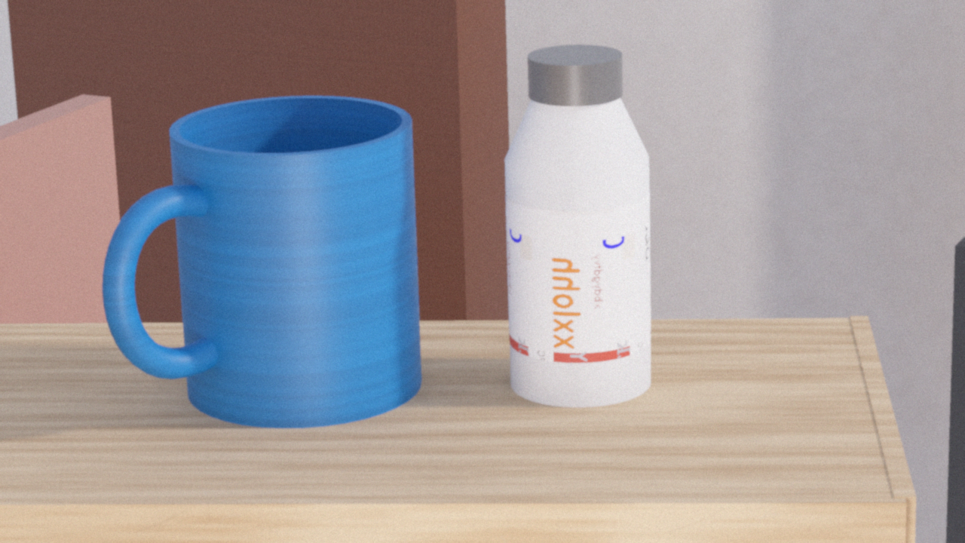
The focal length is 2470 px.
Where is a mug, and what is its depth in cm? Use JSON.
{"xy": [283, 262], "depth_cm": 76.4}
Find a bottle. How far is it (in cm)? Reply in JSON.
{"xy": [577, 235], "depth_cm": 77.4}
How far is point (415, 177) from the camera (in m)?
2.794
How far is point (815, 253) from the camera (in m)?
3.561
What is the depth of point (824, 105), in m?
3.493
